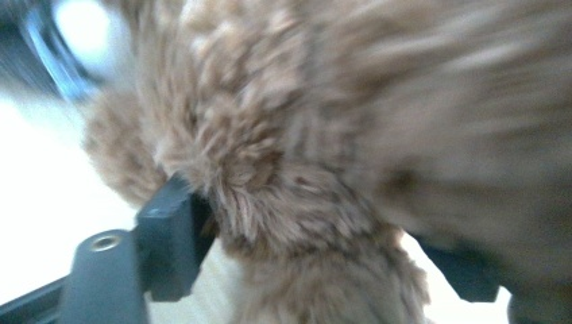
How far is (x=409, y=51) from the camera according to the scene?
68 millimetres

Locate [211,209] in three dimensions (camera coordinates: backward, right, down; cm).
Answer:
(-8.8, -2.2, 1.4)

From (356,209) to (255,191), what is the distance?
0.03 metres

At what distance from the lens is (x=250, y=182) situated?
85mm

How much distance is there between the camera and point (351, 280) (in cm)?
7.9

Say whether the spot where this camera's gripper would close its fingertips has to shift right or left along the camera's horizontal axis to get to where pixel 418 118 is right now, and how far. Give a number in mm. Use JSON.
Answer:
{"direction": "right", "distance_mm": 22}

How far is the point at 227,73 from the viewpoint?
81 millimetres

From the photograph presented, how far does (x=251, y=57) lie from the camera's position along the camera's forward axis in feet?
0.26

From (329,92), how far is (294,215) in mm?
35

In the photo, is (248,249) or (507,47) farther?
(248,249)

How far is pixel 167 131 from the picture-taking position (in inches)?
3.55

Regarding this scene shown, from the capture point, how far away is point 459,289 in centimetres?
7.2

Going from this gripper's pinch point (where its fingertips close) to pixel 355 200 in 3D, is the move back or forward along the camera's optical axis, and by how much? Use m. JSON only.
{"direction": "back", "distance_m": 0.031}

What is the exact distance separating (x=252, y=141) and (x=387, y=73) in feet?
0.13

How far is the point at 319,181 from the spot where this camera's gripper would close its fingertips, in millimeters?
30

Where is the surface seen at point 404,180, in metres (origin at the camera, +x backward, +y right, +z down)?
(-0.073, 0.030, 0.005)

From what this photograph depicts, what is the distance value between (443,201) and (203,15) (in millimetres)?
79

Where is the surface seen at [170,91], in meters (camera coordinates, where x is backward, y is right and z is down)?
(-0.088, -0.035, -0.021)

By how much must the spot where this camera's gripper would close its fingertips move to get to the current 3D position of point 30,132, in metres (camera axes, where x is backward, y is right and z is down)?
(-0.041, -0.143, -0.022)

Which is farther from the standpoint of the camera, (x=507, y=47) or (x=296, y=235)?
(x=296, y=235)

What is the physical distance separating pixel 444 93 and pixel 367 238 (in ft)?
0.14

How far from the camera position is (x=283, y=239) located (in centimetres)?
8.5

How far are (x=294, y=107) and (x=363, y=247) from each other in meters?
0.04

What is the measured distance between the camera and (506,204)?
0.206 feet
